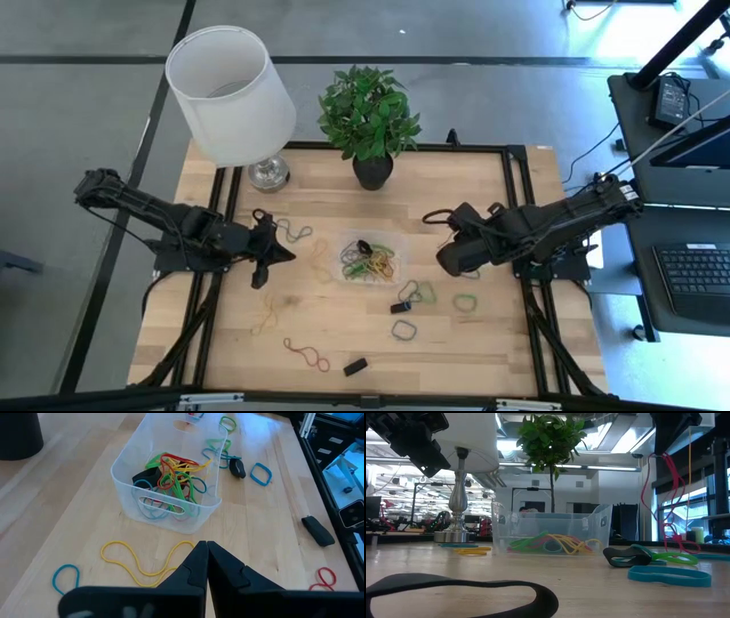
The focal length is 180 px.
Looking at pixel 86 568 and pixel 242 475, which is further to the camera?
pixel 242 475

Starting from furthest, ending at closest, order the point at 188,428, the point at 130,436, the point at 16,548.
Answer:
1. the point at 130,436
2. the point at 188,428
3. the point at 16,548

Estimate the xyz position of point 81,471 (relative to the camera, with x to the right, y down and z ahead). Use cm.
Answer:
(-17.3, -7.7, 30.9)

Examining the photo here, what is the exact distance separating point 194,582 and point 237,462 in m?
0.368

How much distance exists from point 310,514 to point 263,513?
0.110 meters

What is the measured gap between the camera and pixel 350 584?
296 millimetres

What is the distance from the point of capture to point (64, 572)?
0.219 metres

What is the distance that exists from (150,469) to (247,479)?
0.207 metres

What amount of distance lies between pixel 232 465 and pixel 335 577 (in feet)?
0.883

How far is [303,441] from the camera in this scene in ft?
1.778

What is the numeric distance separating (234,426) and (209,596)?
45.6 centimetres

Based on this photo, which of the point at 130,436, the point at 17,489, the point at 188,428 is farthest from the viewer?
the point at 130,436

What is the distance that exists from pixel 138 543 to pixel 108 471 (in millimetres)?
148

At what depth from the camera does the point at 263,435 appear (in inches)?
20.35

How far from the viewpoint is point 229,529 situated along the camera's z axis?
30.6cm

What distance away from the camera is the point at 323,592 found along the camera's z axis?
34mm

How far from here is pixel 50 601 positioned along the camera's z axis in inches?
7.90

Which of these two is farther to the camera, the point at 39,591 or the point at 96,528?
the point at 96,528

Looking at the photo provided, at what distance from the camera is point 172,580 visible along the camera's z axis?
62mm

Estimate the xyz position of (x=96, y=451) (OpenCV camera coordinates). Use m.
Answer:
(-0.163, -0.124, 0.342)

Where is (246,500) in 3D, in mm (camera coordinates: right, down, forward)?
(121, -32, 353)

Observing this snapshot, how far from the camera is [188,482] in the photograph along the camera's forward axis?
319mm

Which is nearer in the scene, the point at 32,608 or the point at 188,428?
the point at 32,608
